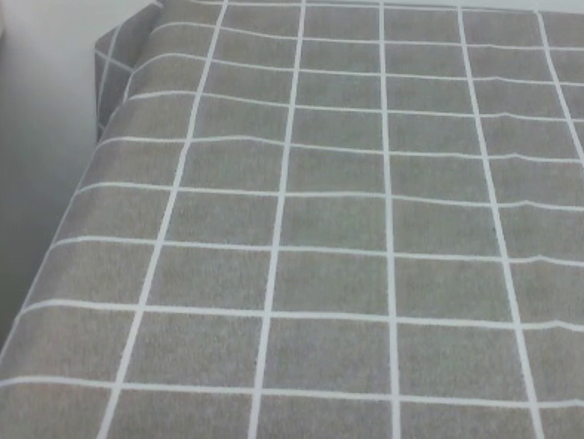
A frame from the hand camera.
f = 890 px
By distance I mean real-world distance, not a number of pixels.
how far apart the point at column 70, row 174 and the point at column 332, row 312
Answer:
13.3 inches
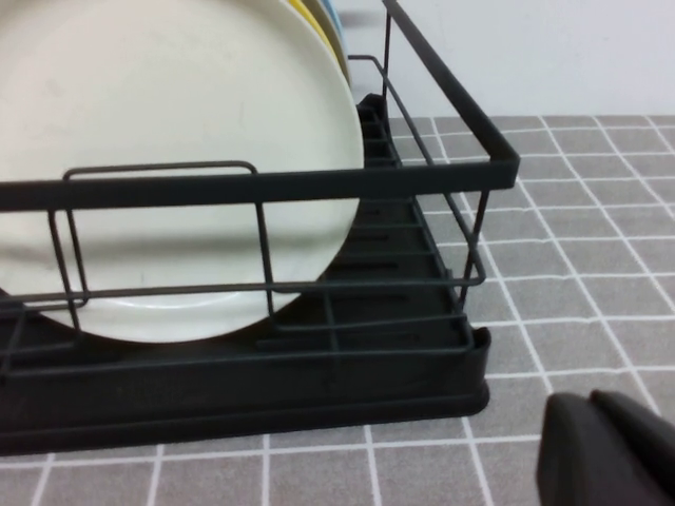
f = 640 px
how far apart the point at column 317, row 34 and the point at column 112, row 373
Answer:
7.2 inches
